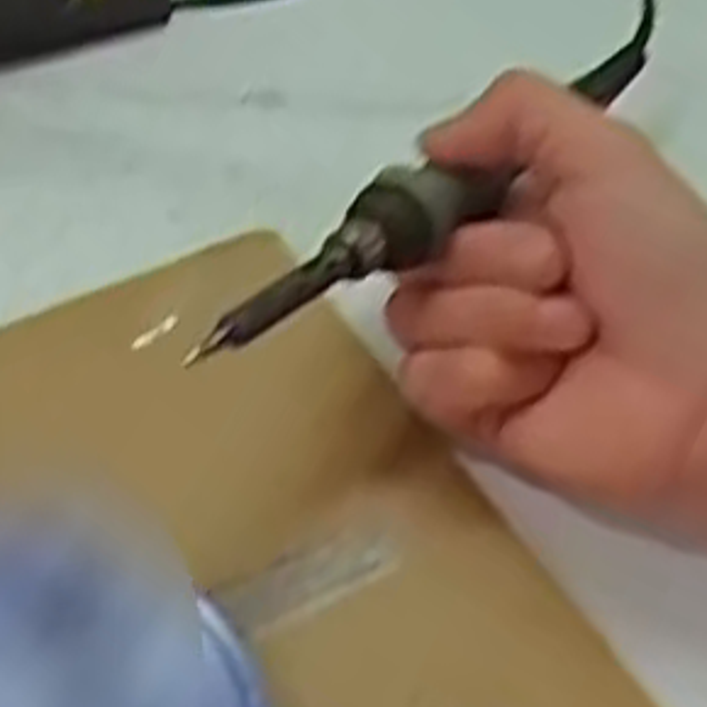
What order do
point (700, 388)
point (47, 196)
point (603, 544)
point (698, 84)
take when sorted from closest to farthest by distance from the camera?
point (700, 388) < point (603, 544) < point (47, 196) < point (698, 84)

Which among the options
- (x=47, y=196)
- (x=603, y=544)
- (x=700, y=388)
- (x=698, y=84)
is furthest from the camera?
(x=698, y=84)

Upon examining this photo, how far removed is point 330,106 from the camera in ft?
1.536

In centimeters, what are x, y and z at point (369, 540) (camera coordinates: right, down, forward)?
(0.4, 4.4, 35.6)

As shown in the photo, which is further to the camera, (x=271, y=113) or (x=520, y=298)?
(x=271, y=113)

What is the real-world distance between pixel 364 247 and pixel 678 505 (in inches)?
3.70

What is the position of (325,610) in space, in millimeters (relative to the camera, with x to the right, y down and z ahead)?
(-6, 59, 343)

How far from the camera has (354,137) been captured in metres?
0.477

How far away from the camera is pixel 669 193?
13.49 inches

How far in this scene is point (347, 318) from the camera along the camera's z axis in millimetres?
400

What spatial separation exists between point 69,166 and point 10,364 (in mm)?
80

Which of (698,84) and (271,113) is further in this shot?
(698,84)

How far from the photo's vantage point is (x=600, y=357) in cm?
34.8

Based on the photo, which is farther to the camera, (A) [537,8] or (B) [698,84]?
(B) [698,84]

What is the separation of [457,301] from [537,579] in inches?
2.71

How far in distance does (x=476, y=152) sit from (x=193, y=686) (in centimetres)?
14.2

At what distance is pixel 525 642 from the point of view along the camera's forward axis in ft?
1.118

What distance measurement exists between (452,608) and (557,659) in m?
0.026

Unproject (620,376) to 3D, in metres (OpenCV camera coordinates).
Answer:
(0.060, 0.005, 0.344)

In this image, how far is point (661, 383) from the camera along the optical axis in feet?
1.109

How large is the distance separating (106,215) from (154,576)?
0.139 m

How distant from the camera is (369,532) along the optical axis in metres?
0.357

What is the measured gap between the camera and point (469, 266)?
363 mm
